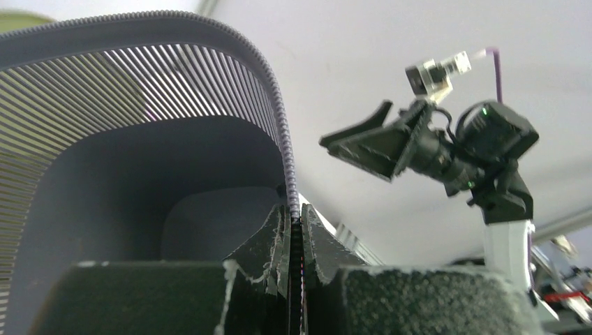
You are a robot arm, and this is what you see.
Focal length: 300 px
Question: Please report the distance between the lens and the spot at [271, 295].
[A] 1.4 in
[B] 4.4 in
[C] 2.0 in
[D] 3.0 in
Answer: C

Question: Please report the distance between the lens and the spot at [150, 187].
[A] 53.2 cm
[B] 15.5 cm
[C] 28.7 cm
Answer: C

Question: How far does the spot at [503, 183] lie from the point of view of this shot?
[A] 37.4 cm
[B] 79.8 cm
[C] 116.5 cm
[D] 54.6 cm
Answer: A

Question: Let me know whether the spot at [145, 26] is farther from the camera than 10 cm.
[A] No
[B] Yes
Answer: B

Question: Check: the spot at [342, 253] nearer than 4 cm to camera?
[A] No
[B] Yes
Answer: A

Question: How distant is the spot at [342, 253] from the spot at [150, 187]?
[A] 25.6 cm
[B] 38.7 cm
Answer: A

